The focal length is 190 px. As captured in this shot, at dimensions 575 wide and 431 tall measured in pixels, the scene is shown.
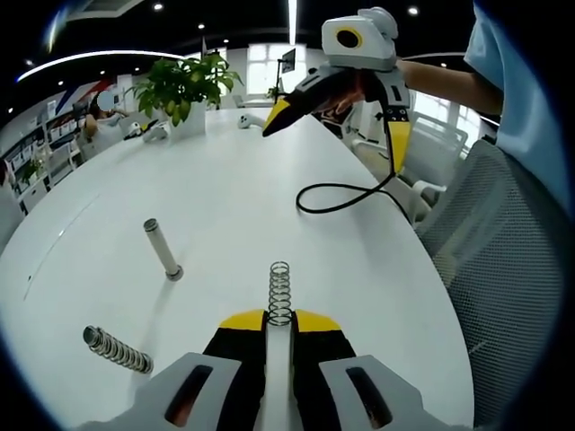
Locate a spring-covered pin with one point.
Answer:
(116, 350)

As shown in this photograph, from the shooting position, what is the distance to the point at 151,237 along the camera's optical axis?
4.39 inches

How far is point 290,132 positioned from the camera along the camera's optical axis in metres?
0.590

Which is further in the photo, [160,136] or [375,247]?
[160,136]

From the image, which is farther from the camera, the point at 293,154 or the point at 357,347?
the point at 293,154

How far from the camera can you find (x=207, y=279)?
145mm

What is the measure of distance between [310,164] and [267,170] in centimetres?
8.8

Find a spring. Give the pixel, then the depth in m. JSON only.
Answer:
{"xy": [280, 292], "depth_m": 0.136}

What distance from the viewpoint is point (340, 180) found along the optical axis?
304mm

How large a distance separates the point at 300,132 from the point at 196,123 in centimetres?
36.5

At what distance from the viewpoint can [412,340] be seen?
100 millimetres

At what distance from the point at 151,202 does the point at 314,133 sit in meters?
0.547

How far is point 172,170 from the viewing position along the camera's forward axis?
1.073 feet

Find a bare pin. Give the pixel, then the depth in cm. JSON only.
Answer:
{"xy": [163, 250], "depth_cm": 12.4}

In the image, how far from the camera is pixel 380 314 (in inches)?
4.82

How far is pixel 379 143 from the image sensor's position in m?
3.358

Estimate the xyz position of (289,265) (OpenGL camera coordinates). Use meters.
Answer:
(0.007, -0.038, -0.162)

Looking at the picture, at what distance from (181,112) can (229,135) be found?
185 millimetres

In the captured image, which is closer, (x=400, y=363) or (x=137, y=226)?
(x=400, y=363)

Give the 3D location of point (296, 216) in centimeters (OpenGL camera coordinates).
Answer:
(1.7, 0.6, -21.7)
